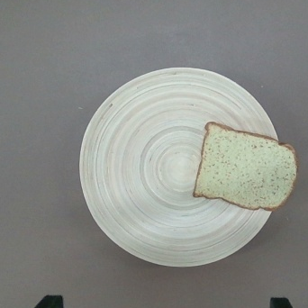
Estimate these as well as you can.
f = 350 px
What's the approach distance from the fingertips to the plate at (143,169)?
Roughly 0.386 meters ahead of the tips.
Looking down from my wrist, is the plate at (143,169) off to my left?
yep
